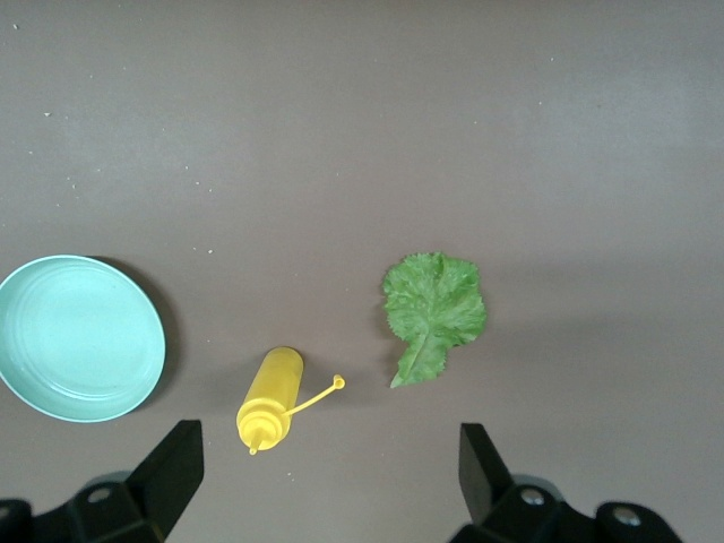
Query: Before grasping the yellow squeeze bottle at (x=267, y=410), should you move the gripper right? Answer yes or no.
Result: no
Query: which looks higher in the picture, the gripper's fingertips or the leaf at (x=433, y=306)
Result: the leaf at (x=433, y=306)
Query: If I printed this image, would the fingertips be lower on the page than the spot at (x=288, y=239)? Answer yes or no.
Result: yes
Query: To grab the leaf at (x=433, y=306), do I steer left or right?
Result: right
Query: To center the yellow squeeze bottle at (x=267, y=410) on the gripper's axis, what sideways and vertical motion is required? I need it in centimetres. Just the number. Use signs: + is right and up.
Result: -7.2, -8.4
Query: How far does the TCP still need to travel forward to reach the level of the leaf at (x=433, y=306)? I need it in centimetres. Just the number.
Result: 33.6
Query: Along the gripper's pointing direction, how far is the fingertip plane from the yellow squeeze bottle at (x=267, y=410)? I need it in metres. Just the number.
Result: 0.209
